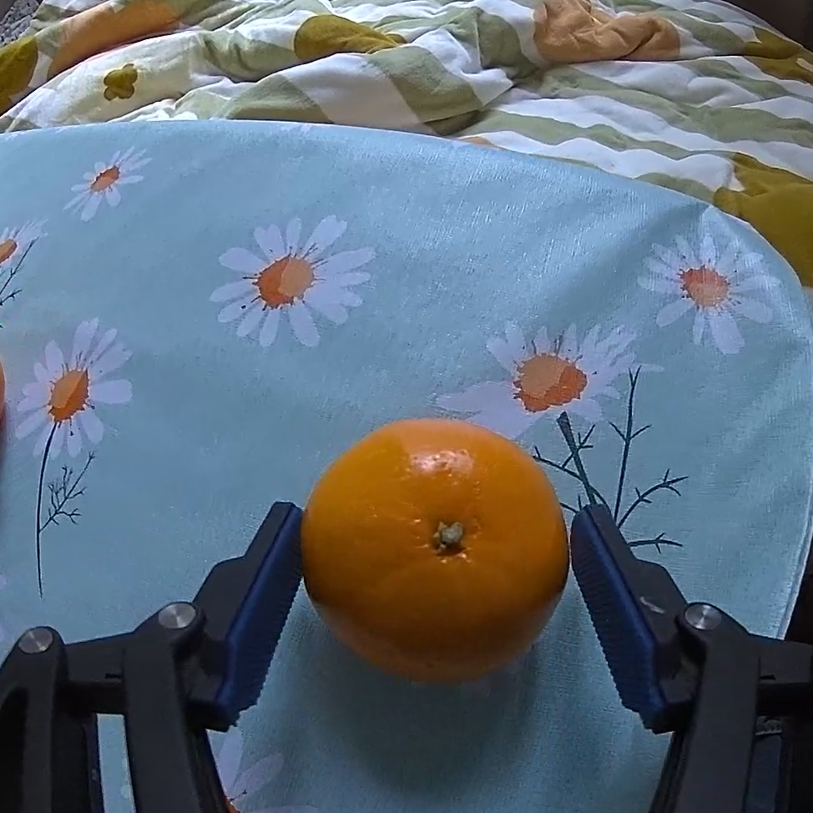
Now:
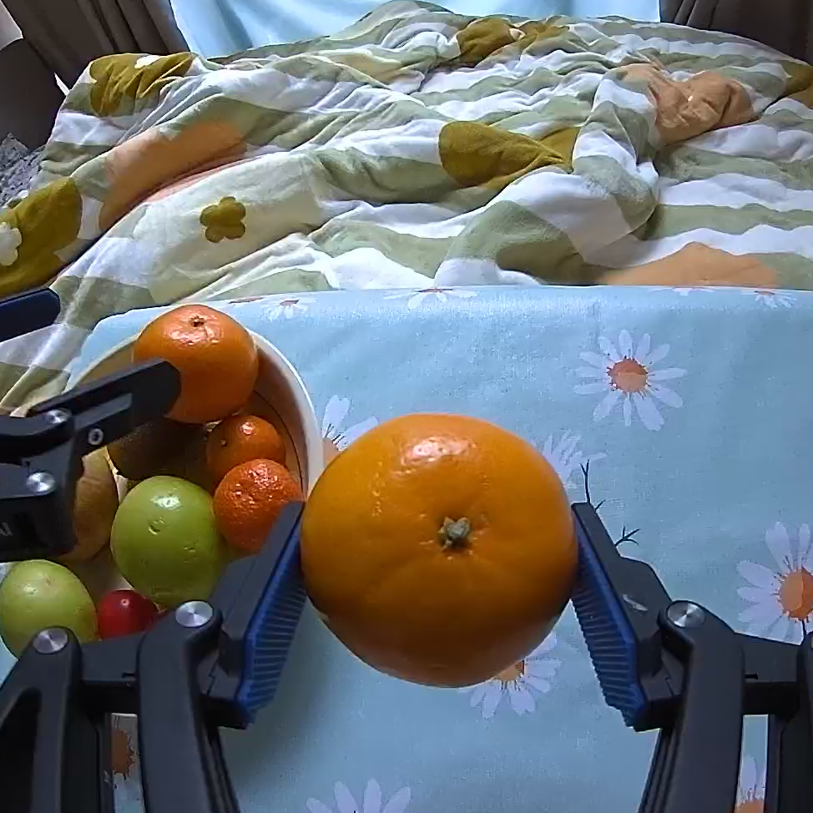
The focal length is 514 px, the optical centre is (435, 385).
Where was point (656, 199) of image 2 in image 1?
[482, 102]
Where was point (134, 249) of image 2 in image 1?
[53, 100]
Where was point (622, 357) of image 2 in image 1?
[116, 166]
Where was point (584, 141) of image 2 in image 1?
[421, 37]
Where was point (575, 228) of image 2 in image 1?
[333, 103]
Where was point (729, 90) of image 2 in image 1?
[652, 26]
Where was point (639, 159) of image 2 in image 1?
[489, 64]
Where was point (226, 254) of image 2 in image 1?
[113, 110]
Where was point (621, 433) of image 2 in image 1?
[66, 220]
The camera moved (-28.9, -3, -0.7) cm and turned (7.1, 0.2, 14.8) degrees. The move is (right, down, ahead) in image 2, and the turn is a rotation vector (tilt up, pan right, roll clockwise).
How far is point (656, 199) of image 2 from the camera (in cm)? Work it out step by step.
Match in image 1: (482, 102)
Lens distortion: too large to triangulate
Depth ≈ 54.0 cm
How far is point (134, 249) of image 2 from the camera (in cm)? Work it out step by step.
Match in image 1: (53, 100)
Lens distortion: too large to triangulate
Depth ≈ 59.5 cm
